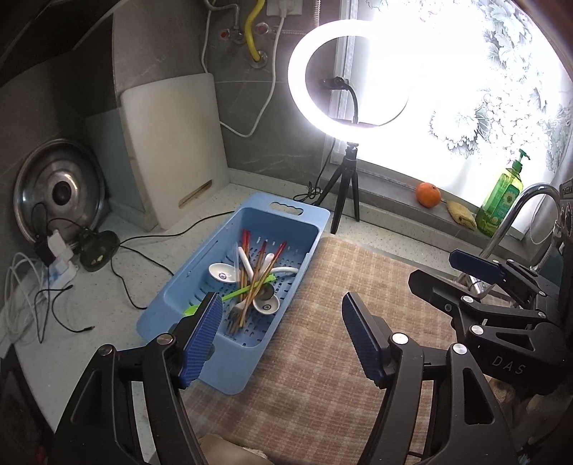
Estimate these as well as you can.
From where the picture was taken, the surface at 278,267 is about 401 mm away.
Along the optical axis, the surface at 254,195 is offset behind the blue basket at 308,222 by 68 mm.
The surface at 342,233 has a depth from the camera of 528 mm.
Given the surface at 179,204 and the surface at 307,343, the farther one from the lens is the surface at 179,204.
